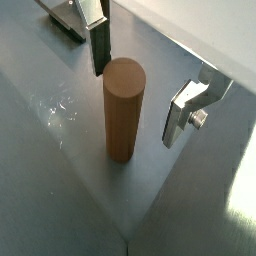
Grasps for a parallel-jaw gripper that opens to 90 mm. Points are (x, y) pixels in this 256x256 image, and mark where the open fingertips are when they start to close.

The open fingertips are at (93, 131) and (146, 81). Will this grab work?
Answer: Yes

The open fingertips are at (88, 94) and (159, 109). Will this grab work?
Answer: Yes

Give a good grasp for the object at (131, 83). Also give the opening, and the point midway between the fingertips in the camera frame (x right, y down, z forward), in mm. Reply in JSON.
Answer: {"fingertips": [[94, 101], [151, 107]], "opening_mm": 61, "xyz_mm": [-2, -19, 167]}

